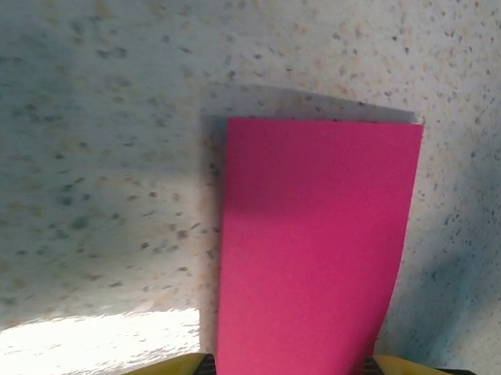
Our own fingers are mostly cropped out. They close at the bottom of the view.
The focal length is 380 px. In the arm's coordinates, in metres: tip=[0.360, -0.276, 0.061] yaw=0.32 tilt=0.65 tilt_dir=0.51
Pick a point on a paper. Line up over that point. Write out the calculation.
Paper: at (313, 243)
Spot straight below the gripper: (205, 293)
Offset right in the image ≈ 0.044 m
Offset up in the image ≈ 0.009 m
Image right, in the arm's axes = (cos(yaw), sin(yaw)) = (cos(0.32), sin(0.32)) = (0.949, 0.315)
Image up, in the arm's axes = (-sin(yaw), cos(yaw)) = (-0.315, 0.949)
Move = offset right × image right + offset up × image up = 0.044 × (0.949, 0.315) + 0.009 × (-0.315, 0.949) = (0.039, 0.022) m
Goal = tip + move = (0.360, -0.276) + (0.039, 0.022) = (0.399, -0.254) m
Length of the move = √(0.039² + 0.022²) = 0.045 m
Lined up before the move (within 0.02 m)? 0.045 ≥ 0.02, so no
